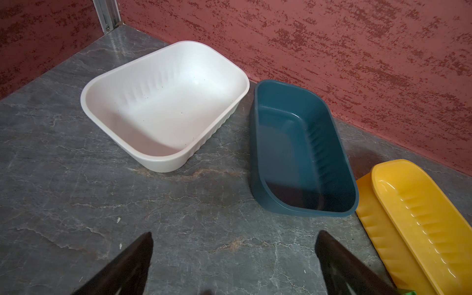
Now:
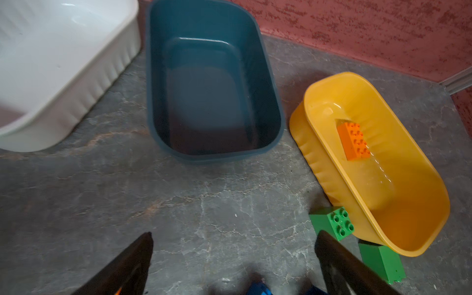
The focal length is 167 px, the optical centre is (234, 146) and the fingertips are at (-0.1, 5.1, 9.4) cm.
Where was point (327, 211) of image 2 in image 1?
[397, 292]
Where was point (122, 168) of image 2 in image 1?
[215, 201]
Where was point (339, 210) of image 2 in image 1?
[412, 293]
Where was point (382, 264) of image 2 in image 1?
out of view
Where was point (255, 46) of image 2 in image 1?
[327, 125]
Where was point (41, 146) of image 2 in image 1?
[167, 170]
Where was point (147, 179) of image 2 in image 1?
[233, 216]
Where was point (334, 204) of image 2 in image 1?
[400, 286]
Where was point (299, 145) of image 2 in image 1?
[360, 216]
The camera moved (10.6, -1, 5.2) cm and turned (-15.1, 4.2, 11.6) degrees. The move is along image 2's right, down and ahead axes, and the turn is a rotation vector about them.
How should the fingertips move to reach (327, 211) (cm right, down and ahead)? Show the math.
In image 1: (397, 292)
Lens distortion: small
With the camera's turn undone = (397, 292) rotated by (15.1, -4.2, -11.6) degrees = (371, 196)
Parallax in x = 371 − 327 = 44 px
Pixels from centre = 371 − 234 = 137 px
Depth = (focal length × move right − pixels from centre × move ahead) / parallax = (167 × 10.6 − 137 × 5.2) / 44 = (1770.2 − 712.4) / 44 = 1057.8 / 44 = 24.0 cm
Right of the camera ≈ 13.5 cm
Down from the camera ≈ 8.8 cm
From the fingertips = (right, down, depth) − fingertips = (13.5, 8.8, 24.0) − (-0.1, 5.1, 9.4) = (13.6, 3.7, 14.6) cm
Between the fingers? no
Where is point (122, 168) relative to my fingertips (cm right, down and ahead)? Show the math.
In image 1: (215, 201)
Lens distortion: small
With the camera's turn undone = (215, 201) rotated by (15.1, -4.2, -11.6) degrees = (210, 159)
Parallax in x = 210 − 122 = 88 px
Pixels from centre = 210 − 234 = -24 px
Depth = (focal length × move right − pixels from centre × move ahead) / parallax = (167 × 10.6 − (-24) × 5.2) / 88 = (1770.2 − (-124.8)) / 88 = 1895 / 88 = 21.5 cm
Right of the camera = (x − centre x) × depth / focal length = (122 − 234) × 21.5 / 167 = -14.4 cm
Down from the camera = (y − centre y) × depth / focal length = (168 − 146) × 21.5 / 167 = 2.8 cm
From the fingertips = (right, down, depth) − fingertips = (-14.4, 2.8, 21.5) − (-0.1, 5.1, 9.4) = (-14.3, -2.3, 12.1) cm
Between the fingers? no
